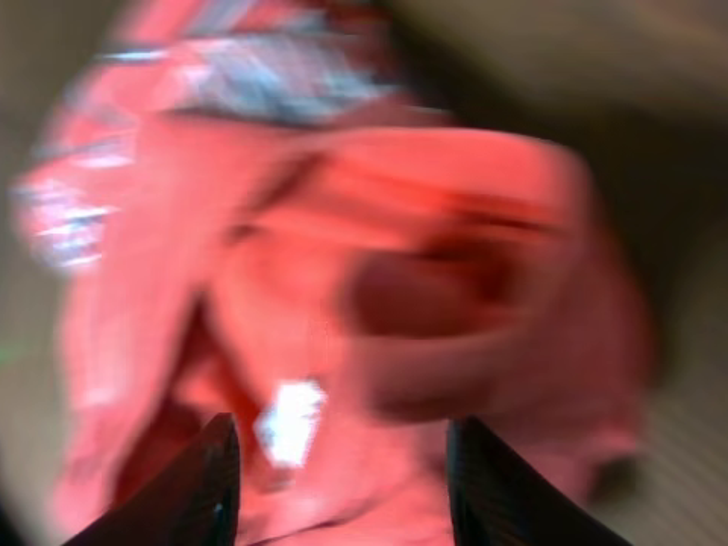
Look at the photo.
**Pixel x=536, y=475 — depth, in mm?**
72 mm

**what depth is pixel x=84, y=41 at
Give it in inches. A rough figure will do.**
9 in

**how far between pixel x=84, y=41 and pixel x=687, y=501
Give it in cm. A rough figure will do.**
32 cm

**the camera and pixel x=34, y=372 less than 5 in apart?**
nope

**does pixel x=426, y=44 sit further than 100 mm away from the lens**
yep

